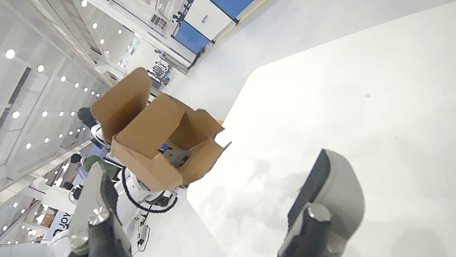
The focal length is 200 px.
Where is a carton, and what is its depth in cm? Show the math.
Pixel: (136, 129)
Edges: (112, 88), (204, 175)
Size in the image = sqrt((204 - 112)^2 + (175 - 88)^2) = 127 px
Physical size ≈ 13.5 cm
Depth = focal length * physical size / size in the image = 200 * 13.5 / 127 = 21.3 cm
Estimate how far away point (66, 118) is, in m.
6.571
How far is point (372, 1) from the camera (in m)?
1.377
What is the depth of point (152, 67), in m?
6.255
